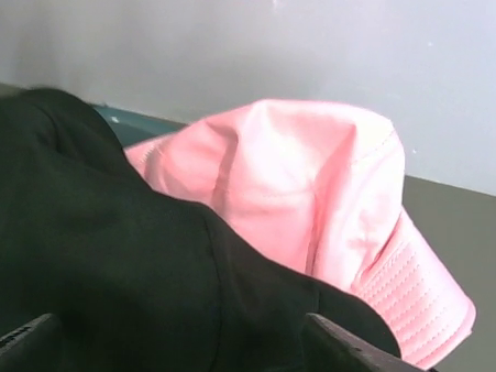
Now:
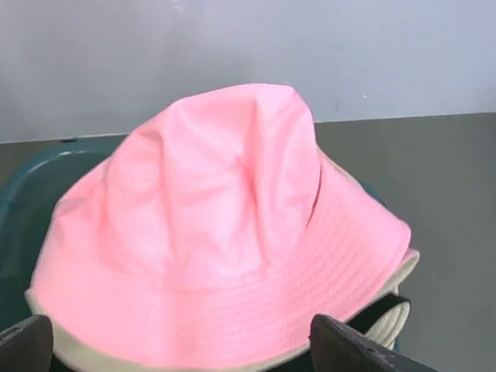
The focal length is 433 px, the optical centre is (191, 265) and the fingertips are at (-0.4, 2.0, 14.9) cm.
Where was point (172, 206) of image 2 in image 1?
[226, 214]
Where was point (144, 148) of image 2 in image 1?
[209, 141]
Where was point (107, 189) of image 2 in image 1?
[150, 174]
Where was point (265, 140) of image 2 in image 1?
[352, 172]
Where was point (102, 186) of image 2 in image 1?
[145, 169]
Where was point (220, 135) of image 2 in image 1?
[300, 153]
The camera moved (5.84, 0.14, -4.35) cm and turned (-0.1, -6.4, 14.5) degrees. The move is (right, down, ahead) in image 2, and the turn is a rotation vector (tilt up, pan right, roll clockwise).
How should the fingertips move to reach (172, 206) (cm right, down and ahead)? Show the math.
Match in image 1: (226, 214)
Lens distortion: small
With the camera's turn undone = (226, 214) rotated by (0.1, 6.4, -14.5) degrees = (261, 199)
Disparity in x = 261 − 172 = 89 px
Pixels from centre = 261 − 191 = 70 px
Depth = (focal length × move right − pixels from centre × move ahead) / disparity = (433 × 5.84 − 70 × (-4.35)) / 89 = (2528.72 − (-304.5)) / 89 = 2833.22 / 89 = 31.8 cm
Right of the camera = (x − centre x) × depth / focal length = (172 − 191) × 31.8 / 433 = -1.4 cm
Down from the camera = (y − centre y) × depth / focal length = (206 − 265) × 31.8 / 433 = -4.3 cm
Offset = (right, down, depth) − fingertips = (-1.4, -4.3, 31.8) − (-0.4, 2.0, 14.9) = (-1.0, -6.3, 16.9) cm
Between the fingers? no
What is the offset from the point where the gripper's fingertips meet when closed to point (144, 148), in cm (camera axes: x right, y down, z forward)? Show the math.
Match in image 1: (209, 141)
Lens distortion: small
With the camera's turn undone = (209, 141) rotated by (0.1, 6.4, -14.5) degrees = (225, 133)
Disparity in x = 225 − 144 = 81 px
Pixels from centre = 225 − 191 = 34 px
Depth = (focal length × move right − pixels from centre × move ahead) / disparity = (433 × 5.84 − 34 × (-4.35)) / 81 = (2528.72 − (-147.9)) / 81 = 2676.62 / 81 = 33.0 cm
Right of the camera = (x − centre x) × depth / focal length = (144 − 191) × 33.0 / 433 = -3.6 cm
Down from the camera = (y − centre y) × depth / focal length = (148 − 265) × 33.0 / 433 = -8.9 cm
Offset = (right, down, depth) − fingertips = (-3.6, -8.9, 33.0) − (-0.4, 2.0, 14.9) = (-3.2, -10.9, 18.1) cm
Between the fingers? no
